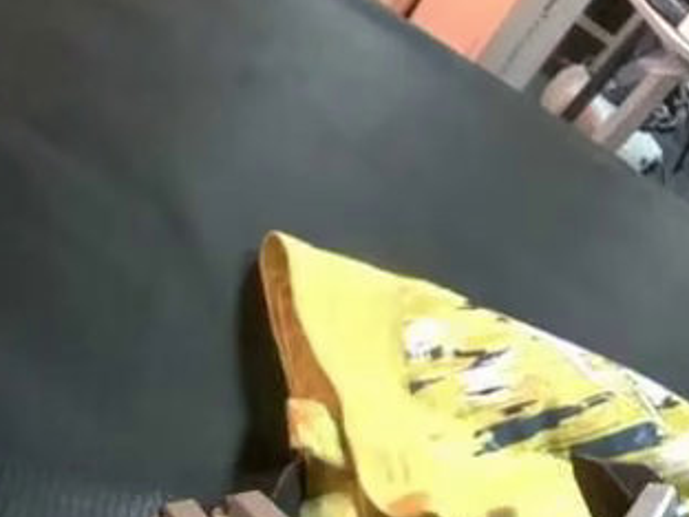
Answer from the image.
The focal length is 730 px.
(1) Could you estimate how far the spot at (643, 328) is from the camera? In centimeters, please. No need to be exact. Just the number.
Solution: 43
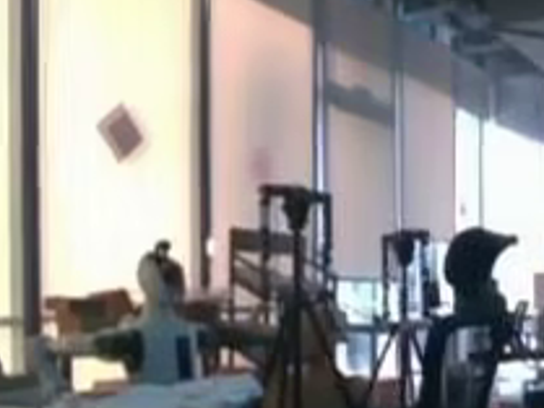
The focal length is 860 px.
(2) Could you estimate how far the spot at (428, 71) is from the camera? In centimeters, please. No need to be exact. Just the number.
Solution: 746
